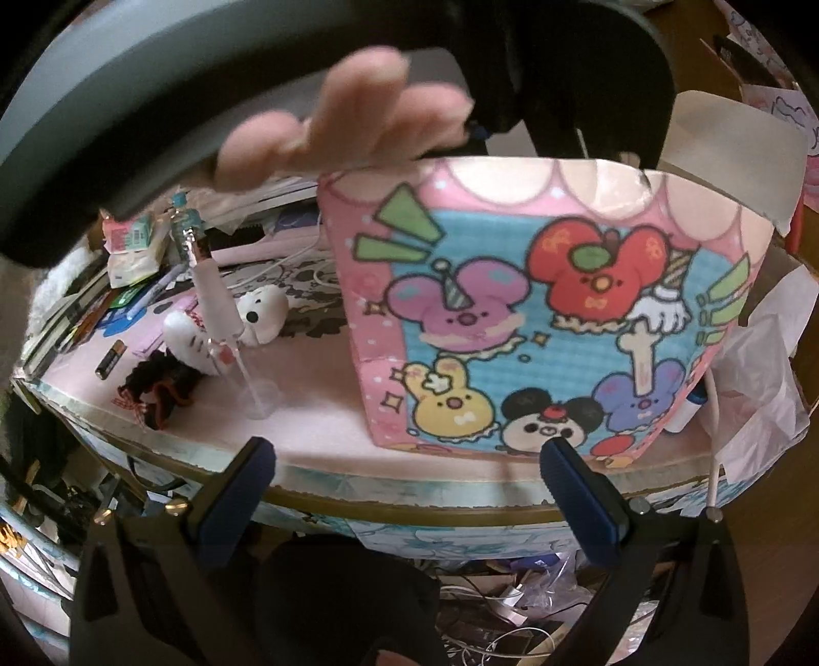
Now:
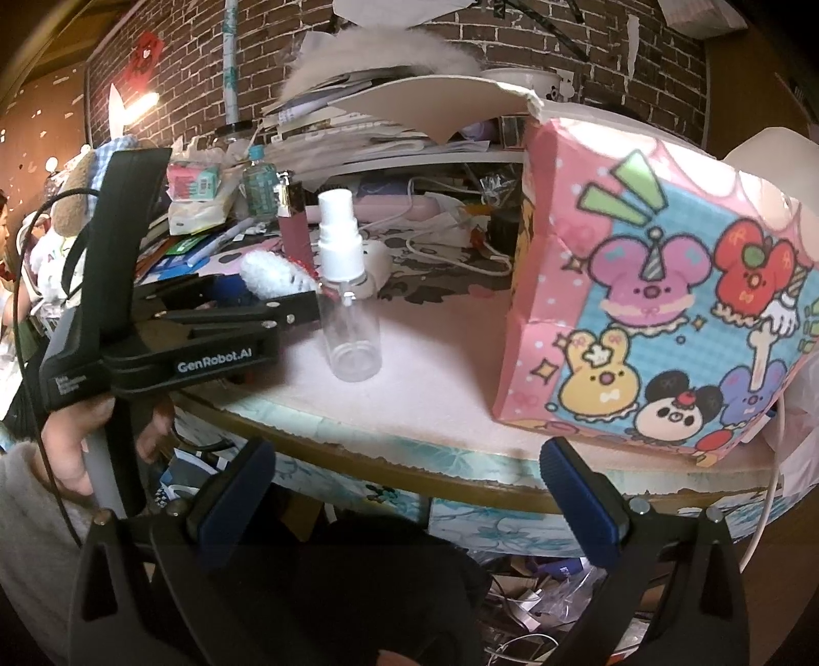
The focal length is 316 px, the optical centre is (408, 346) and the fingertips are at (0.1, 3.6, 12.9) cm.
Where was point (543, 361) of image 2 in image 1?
[387, 393]
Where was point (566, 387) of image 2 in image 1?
[418, 414]
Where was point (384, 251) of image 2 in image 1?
[278, 295]
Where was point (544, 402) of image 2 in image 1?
[405, 428]
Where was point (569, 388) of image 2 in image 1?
[421, 415]
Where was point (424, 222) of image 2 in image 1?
[334, 251]
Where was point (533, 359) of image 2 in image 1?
[378, 392]
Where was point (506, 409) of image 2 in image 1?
[378, 436]
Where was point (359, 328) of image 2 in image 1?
[255, 372]
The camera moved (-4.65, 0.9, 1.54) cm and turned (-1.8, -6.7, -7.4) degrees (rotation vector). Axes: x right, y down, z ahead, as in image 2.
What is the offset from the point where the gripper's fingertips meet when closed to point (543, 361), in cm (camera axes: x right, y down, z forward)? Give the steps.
Same point in image 1: (387, 393)
Lens distortion: too large to triangulate
Estimated depth ≈ 11.2 cm
Right of the camera ≈ 5.1 cm
Down from the camera ≈ 0.6 cm
From the fingertips = (right, down, depth) - fingertips = (5.1, 0.6, 11.2) - (0.1, 3.6, 12.9) = (5.0, -3.0, -1.7) cm
Would closing now pinch that exact spot? no
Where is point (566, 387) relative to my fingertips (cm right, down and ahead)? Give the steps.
Same point in image 1: (418, 414)
Lens distortion: too large to triangulate
Estimated depth ≈ 11.3 cm
Right of the camera ≈ 6.3 cm
Down from the camera ≈ 1.6 cm
From the fingertips = (right, down, depth) - fingertips = (6.3, 1.6, 11.3) - (0.1, 3.6, 12.9) = (6.2, -2.0, -1.6) cm
Would closing now pinch that exact spot? no
